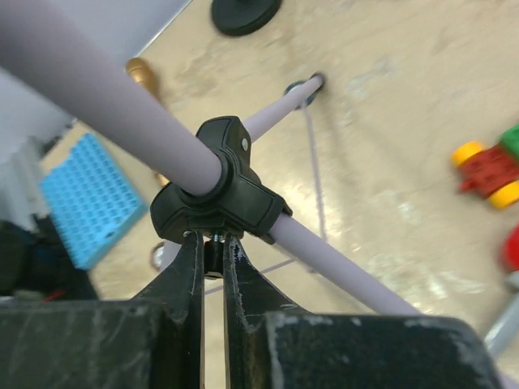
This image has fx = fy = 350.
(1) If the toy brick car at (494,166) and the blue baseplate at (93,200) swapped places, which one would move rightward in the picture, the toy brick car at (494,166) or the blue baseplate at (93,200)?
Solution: The blue baseplate.
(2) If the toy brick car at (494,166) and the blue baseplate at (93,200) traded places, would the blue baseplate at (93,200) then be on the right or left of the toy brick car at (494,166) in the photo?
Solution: Right.
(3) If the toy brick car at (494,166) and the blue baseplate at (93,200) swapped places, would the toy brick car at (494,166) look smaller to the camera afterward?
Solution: Yes.
